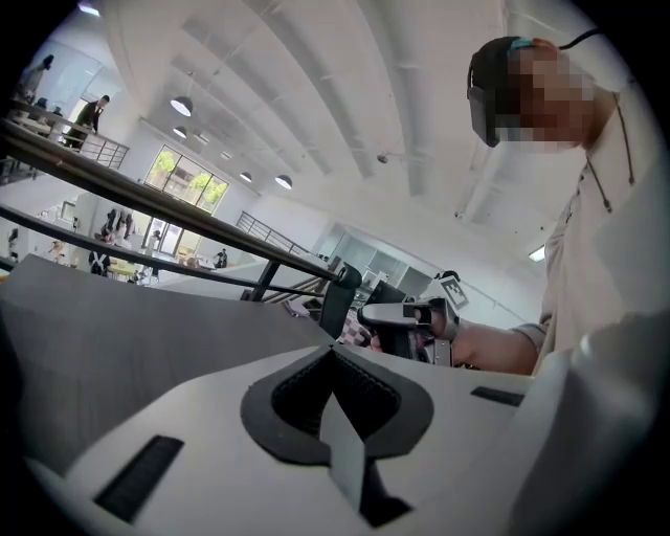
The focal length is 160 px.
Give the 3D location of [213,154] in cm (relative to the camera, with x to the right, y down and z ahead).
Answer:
(-431.3, -414.3, 416.2)

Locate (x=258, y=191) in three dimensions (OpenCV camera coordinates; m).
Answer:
(-3.306, -3.464, 6.273)

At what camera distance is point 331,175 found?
15.554 feet

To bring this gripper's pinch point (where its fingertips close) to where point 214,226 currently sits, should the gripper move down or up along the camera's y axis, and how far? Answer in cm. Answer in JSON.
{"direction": "up", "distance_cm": 21.0}

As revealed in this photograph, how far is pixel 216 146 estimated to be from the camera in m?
3.975

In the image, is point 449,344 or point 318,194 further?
point 318,194

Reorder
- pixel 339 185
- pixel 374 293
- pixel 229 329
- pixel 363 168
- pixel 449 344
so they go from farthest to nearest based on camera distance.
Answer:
pixel 339 185, pixel 363 168, pixel 374 293, pixel 229 329, pixel 449 344

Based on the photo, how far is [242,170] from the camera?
529.9cm

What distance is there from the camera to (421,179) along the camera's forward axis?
2928 mm

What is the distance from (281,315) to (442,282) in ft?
2.294

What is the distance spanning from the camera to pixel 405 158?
2.419m

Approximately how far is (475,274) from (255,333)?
383.8 centimetres

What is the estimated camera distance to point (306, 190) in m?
5.075

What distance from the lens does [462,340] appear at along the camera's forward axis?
0.187 m

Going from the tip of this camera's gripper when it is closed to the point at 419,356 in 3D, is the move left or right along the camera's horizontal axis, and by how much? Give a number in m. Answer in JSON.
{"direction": "right", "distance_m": 0.124}

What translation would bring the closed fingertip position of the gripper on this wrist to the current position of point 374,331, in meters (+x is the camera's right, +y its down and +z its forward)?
(0.057, 0.044, 0.120)

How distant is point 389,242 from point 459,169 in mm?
2074

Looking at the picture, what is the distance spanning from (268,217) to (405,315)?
251.91 inches

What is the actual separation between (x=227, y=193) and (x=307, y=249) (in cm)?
456.0

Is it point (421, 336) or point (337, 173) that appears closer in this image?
point (421, 336)

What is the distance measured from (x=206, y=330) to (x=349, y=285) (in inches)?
36.88

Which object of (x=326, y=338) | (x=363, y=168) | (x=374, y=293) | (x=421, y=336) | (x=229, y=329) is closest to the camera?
(x=421, y=336)

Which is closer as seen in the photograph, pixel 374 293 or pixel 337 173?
pixel 374 293

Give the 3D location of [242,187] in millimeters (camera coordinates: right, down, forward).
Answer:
(-3877, -3488, 5865)

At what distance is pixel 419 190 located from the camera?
3276mm

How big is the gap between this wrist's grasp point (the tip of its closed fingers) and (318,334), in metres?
0.723

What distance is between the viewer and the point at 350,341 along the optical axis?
1.348m
